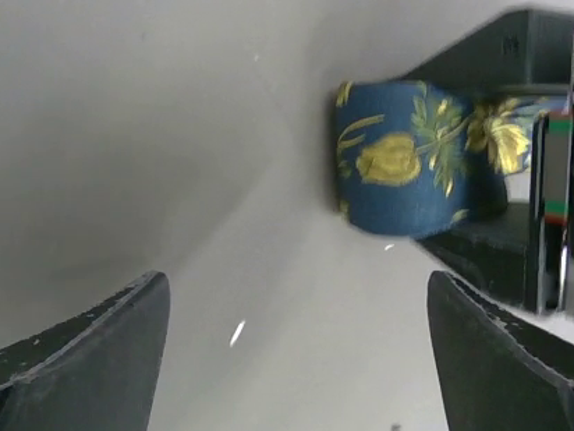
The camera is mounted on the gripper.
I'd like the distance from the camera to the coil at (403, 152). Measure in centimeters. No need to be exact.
17 centimeters.
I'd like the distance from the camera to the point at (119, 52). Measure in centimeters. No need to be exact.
14 centimeters.
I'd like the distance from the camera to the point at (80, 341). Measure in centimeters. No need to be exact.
9 centimeters.
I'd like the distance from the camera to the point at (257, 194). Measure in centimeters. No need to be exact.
18 centimeters.
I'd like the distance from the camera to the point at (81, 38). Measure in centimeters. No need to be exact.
13 centimeters.
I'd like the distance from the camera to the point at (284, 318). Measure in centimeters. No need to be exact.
21 centimeters.
